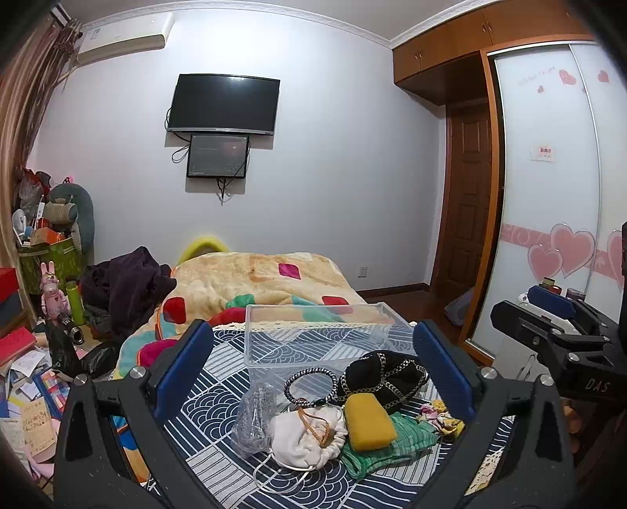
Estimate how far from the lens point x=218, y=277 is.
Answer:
0.80 m.
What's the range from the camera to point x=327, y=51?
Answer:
1.45 m.
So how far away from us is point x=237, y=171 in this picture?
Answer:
1.43 m.
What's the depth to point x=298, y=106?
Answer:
1.52 m.
